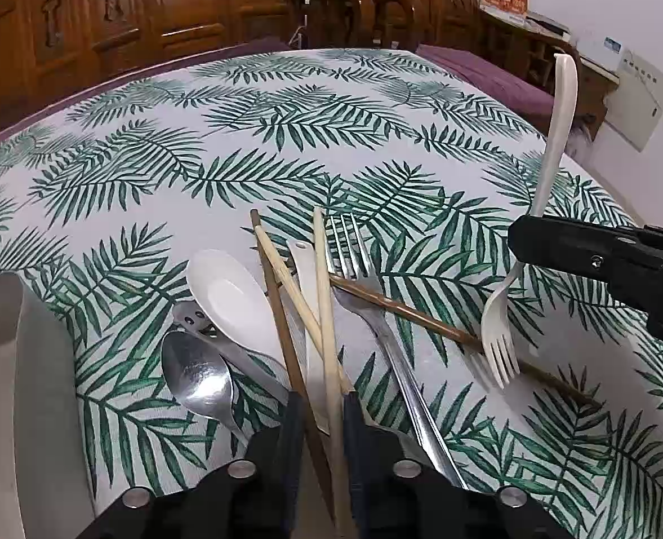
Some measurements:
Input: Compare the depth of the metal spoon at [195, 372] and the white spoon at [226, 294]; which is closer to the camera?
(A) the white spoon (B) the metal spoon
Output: (B)
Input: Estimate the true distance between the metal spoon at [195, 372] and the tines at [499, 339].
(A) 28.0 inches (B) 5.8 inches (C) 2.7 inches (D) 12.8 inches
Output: (B)
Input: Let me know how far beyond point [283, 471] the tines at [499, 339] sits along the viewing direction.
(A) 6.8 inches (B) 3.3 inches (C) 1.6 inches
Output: (B)
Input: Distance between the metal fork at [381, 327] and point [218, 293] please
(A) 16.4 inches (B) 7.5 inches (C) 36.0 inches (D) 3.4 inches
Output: (D)
